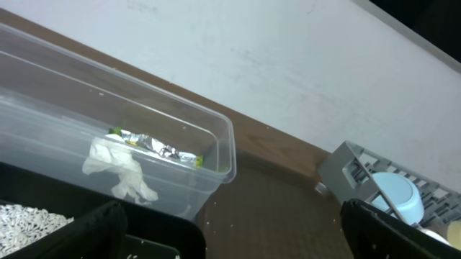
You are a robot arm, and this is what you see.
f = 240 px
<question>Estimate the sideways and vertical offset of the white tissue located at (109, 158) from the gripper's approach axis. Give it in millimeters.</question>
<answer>left: 113 mm / down: 46 mm</answer>
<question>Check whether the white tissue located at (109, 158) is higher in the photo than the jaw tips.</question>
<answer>yes</answer>
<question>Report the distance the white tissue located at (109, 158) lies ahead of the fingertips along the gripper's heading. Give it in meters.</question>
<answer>0.111 m</answer>
